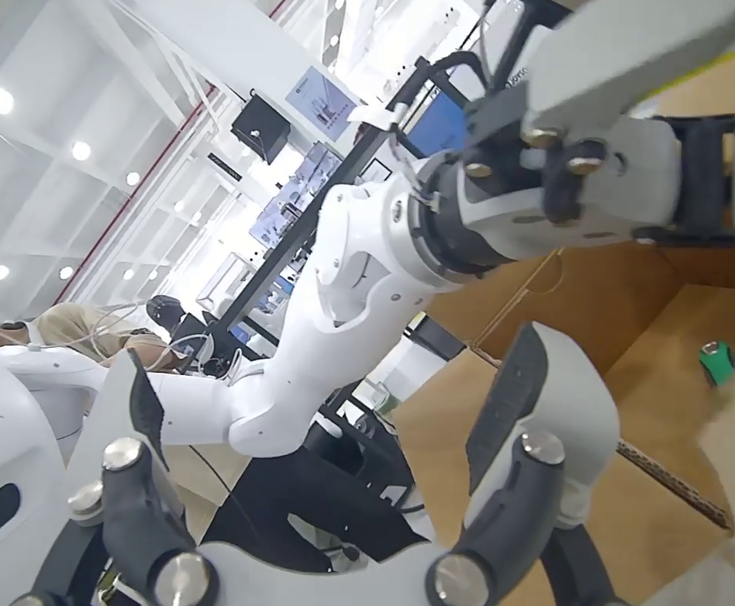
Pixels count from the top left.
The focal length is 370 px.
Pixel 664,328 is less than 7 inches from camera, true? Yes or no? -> No
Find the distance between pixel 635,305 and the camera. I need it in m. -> 0.456 metres
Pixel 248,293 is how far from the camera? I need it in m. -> 0.840 metres
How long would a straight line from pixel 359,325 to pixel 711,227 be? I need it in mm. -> 201 millimetres
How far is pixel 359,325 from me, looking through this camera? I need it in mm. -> 281 millimetres
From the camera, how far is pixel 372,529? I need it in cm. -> 95.4 centimetres
